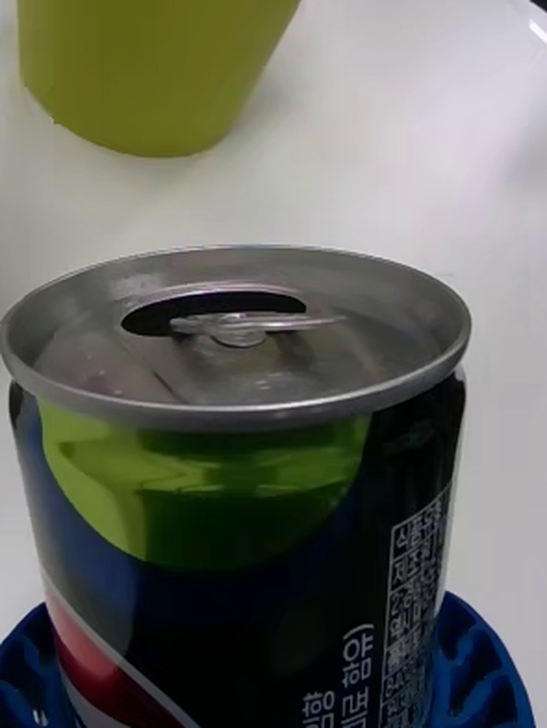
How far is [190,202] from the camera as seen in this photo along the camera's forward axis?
47.5cm

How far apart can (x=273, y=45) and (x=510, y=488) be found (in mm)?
314

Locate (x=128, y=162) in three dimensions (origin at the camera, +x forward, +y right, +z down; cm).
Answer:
(47.5, -9.5, -13.3)

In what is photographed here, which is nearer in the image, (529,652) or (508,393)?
(529,652)

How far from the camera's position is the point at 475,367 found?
49.5cm

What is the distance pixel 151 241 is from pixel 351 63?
28.7 cm

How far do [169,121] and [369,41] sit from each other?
0.276 metres

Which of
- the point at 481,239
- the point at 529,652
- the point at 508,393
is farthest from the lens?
the point at 481,239

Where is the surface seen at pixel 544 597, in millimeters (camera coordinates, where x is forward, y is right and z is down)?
(424, 157, 135)

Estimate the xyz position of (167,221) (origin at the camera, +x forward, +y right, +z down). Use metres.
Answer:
(0.461, -0.067, -0.091)

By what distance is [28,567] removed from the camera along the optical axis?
1.085ft

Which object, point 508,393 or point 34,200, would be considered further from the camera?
point 508,393

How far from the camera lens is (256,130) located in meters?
0.533

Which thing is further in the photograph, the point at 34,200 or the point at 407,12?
the point at 407,12

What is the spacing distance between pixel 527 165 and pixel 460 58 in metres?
0.134

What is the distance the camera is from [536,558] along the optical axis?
1.430 feet

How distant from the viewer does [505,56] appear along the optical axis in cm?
72.0

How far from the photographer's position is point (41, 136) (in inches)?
18.07

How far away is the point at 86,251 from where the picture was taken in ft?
1.403

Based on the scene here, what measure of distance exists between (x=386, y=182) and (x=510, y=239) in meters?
0.110

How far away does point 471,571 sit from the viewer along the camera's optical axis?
41.6 cm

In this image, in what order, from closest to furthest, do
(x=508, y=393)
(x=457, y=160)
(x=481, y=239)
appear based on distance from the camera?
(x=508, y=393)
(x=481, y=239)
(x=457, y=160)

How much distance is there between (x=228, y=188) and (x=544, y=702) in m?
0.364
